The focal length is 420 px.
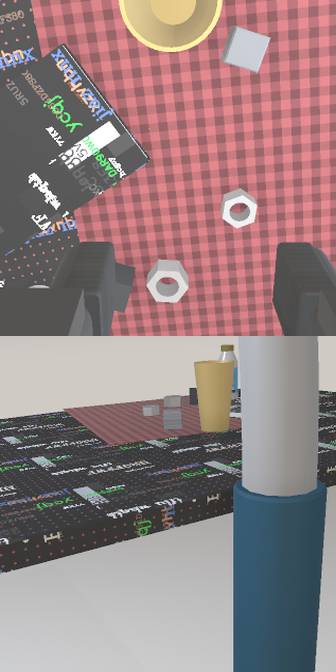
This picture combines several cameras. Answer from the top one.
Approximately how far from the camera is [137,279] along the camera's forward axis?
1.555 feet

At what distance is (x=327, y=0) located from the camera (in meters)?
0.361

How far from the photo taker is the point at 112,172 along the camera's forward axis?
415mm

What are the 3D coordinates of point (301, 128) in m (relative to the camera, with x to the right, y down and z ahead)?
(0.130, -0.039, 0.405)

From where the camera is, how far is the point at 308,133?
1.335 feet

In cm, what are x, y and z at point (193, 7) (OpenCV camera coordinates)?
(2.3, -14.2, 36.2)

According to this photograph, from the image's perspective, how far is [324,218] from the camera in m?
0.440

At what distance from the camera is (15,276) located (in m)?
0.478

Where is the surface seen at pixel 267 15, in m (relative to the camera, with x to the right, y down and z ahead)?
(0.090, -0.138, 0.367)

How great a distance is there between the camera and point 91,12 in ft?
1.214

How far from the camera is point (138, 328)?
49.8 cm

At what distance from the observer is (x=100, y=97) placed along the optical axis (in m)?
0.388
